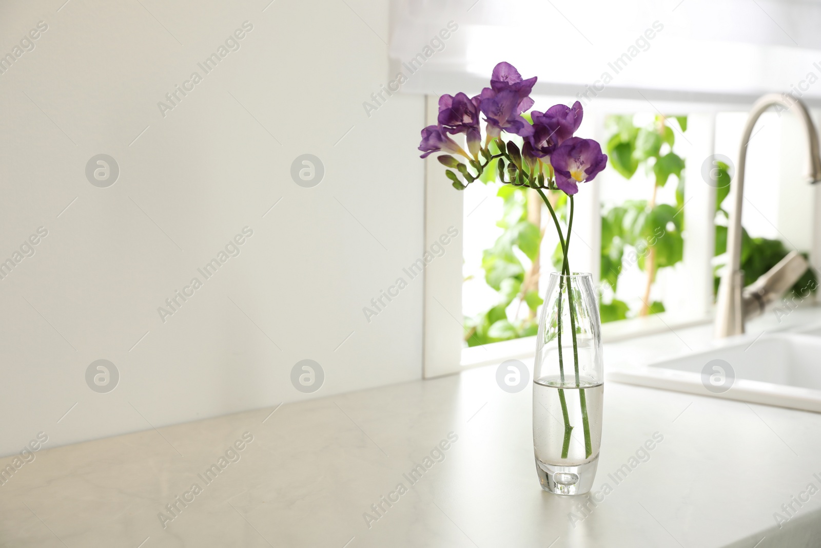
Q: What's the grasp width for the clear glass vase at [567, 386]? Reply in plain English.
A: I'd put it at 6.6 cm.
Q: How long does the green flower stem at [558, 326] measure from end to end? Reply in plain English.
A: Roughly 25.1 cm.
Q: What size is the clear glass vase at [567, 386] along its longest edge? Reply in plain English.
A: Roughly 20.4 cm.
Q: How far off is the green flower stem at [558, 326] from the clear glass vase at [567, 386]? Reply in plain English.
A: Roughly 5.6 cm.
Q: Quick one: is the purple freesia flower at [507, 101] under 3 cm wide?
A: No.
